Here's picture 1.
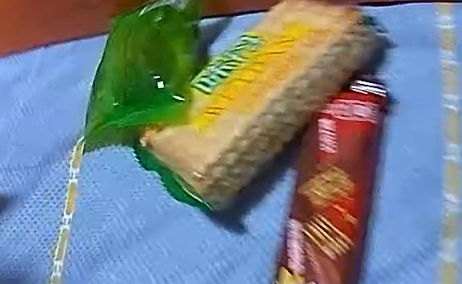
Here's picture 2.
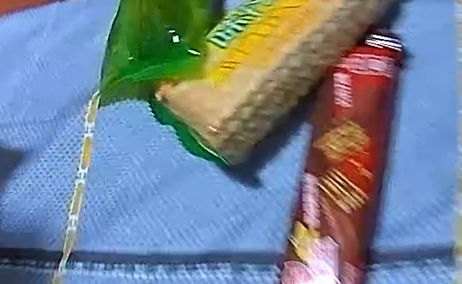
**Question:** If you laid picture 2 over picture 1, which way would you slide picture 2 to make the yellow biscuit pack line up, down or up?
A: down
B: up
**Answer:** A

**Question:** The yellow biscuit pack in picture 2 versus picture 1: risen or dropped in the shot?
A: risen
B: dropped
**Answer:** A

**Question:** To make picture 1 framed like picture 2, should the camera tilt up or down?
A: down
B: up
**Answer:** A

